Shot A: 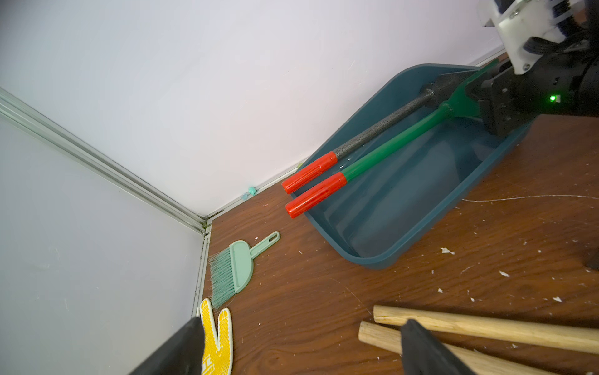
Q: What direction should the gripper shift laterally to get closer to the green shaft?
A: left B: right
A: B
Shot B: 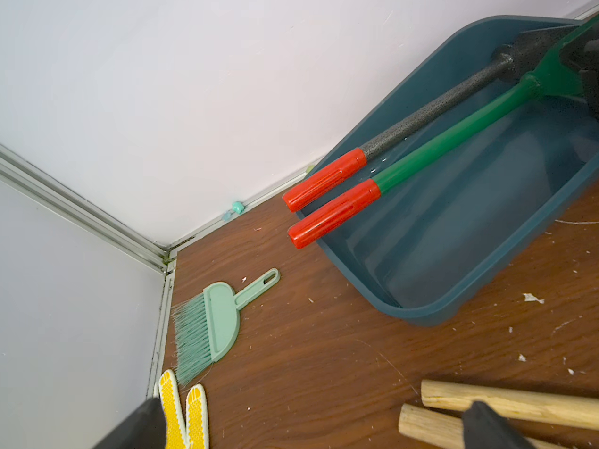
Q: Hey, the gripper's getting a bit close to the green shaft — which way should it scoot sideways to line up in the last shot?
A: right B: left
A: A
